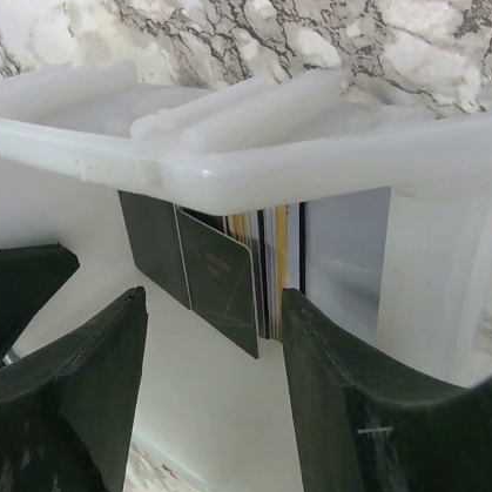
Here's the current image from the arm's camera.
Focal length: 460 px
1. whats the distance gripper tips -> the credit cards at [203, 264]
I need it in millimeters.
46
